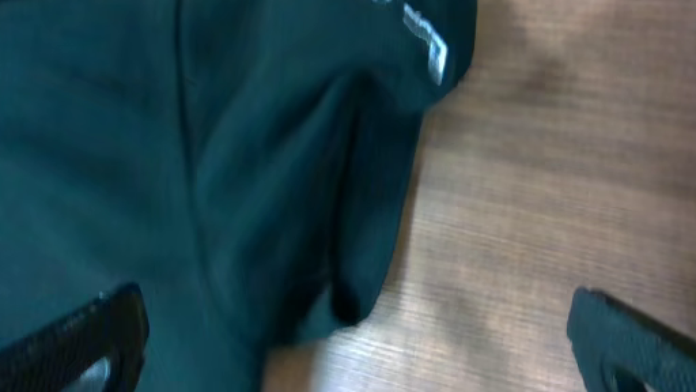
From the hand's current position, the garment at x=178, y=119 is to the left.
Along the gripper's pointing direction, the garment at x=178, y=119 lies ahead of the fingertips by 0.096 metres.
